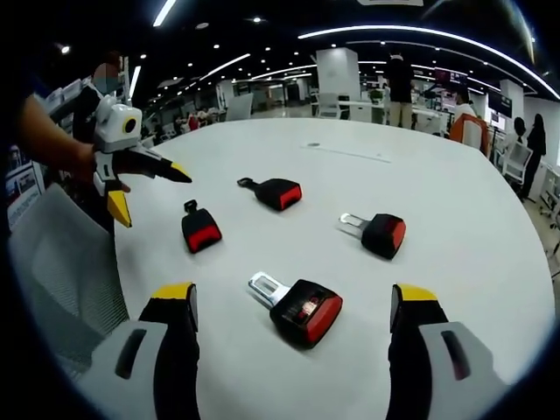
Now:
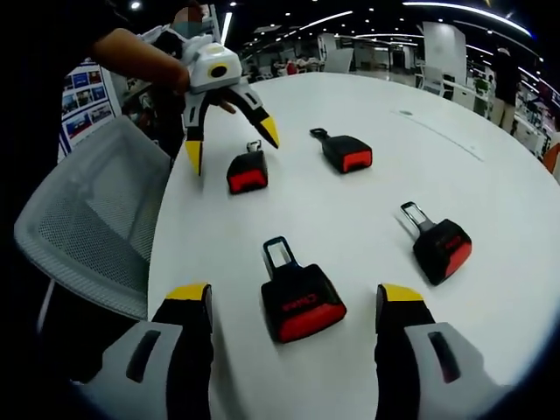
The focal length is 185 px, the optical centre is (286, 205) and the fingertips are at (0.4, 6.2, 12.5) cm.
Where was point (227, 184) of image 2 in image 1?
[185, 245]
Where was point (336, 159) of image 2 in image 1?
[273, 200]
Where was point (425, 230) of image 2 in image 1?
[365, 227]
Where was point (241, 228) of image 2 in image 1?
[215, 280]
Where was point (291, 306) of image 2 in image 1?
[304, 312]
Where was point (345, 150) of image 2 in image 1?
[280, 191]
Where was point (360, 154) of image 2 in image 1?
[292, 190]
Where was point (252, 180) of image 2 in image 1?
[208, 236]
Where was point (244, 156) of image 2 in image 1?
[189, 216]
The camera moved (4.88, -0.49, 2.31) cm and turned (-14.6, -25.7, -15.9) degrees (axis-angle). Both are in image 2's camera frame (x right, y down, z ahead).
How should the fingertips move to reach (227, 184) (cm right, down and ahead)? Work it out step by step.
Match in image 1: (185, 245)
Lens distortion: too large to triangulate
Depth by eye ≈ 27.0 cm
Right of the camera ≈ -9.0 cm
Down from the camera ≈ -3.2 cm
From the fingertips = (right, down, depth) - fingertips = (-9.0, -3.2, 27.0) - (0.4, 6.2, 12.5) = (-9.4, -9.4, 14.5) cm
Would the fingertips close on that exact spot? no
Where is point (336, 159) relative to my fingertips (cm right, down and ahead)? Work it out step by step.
Match in image 1: (273, 200)
Lens distortion: too large to triangulate
Depth by eye ≈ 23.2 cm
Right of the camera ≈ 6.6 cm
Down from the camera ≈ -6.0 cm
From the fingertips = (right, down, depth) - fingertips = (6.6, -6.0, 23.2) - (0.4, 6.2, 12.5) = (6.2, -12.2, 10.7) cm
Would the fingertips close on that exact spot? no
